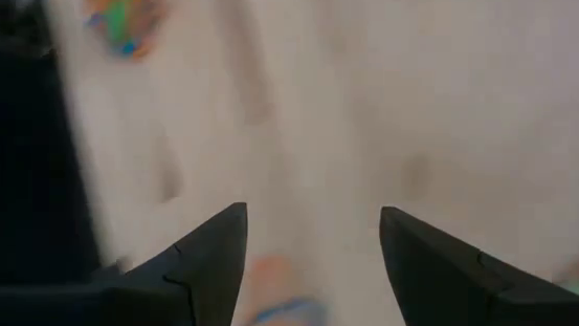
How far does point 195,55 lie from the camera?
9.63 inches

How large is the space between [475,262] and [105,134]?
0.953 ft

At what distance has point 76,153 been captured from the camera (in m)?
0.30

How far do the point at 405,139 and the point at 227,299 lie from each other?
0.15 metres

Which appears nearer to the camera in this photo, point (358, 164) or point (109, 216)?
point (358, 164)

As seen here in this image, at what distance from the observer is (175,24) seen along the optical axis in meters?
0.25

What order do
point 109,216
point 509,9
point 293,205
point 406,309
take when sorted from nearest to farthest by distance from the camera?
1. point 406,309
2. point 509,9
3. point 293,205
4. point 109,216

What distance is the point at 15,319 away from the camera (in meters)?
0.04

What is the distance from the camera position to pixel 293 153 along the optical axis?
22.1 cm

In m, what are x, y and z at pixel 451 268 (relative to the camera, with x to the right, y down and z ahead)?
(0.033, 0.021, 0.069)

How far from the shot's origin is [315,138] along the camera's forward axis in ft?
0.70

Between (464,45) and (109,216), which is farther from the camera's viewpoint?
(109,216)

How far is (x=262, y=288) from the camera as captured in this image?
233 millimetres

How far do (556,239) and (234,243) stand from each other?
0.566 feet

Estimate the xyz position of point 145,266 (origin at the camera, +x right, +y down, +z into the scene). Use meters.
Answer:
(-0.027, 0.020, 0.064)

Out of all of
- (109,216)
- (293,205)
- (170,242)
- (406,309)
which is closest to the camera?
(406,309)

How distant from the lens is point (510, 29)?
0.569 feet

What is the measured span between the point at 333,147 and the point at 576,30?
133mm

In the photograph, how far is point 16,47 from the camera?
0.863ft

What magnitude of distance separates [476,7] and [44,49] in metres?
0.33

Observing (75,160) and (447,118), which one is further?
(75,160)

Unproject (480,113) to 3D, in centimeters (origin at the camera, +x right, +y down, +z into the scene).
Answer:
(10.2, -2.6, 18.1)

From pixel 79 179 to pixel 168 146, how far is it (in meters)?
0.10
